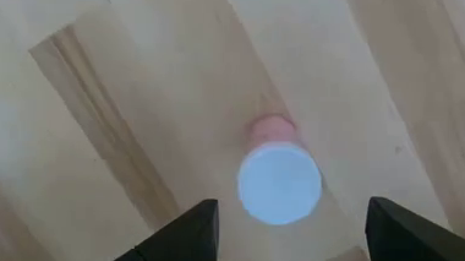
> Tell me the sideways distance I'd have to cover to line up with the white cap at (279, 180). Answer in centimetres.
0.4 left
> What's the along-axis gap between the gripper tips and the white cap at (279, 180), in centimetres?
2.0
